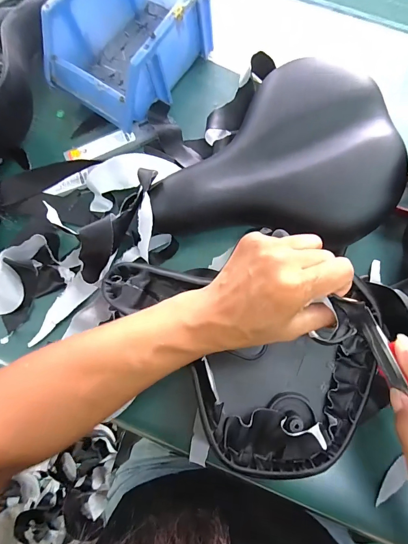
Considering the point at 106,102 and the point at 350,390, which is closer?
the point at 350,390

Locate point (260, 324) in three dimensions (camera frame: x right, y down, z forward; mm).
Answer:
(38, 35, 212)

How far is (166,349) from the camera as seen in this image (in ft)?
0.750

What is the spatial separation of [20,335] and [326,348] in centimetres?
29.7

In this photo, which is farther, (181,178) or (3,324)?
(3,324)

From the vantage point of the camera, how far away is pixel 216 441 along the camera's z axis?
0.237 metres

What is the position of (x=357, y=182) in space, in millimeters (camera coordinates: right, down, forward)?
(138, -80, 280)

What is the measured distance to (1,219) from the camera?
0.369 meters

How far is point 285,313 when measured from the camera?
0.668 ft

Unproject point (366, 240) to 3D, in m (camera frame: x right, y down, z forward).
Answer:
(0.179, -0.033, 0.340)

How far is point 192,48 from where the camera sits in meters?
0.387

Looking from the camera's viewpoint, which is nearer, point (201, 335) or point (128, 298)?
point (201, 335)

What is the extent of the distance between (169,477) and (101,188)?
0.349 metres

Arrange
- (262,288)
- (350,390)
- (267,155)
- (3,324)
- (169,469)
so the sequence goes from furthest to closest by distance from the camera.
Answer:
(169,469)
(3,324)
(267,155)
(350,390)
(262,288)

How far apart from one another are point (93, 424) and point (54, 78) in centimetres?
36.2

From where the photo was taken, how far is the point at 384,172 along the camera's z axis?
276mm

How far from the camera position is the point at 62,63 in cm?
36.6

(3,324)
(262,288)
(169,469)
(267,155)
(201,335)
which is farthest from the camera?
(169,469)

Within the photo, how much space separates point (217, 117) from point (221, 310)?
0.248m

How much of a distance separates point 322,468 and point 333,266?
0.160 meters

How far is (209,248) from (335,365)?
168 mm

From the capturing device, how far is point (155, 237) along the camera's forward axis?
33.7 cm

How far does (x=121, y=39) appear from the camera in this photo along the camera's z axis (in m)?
0.417
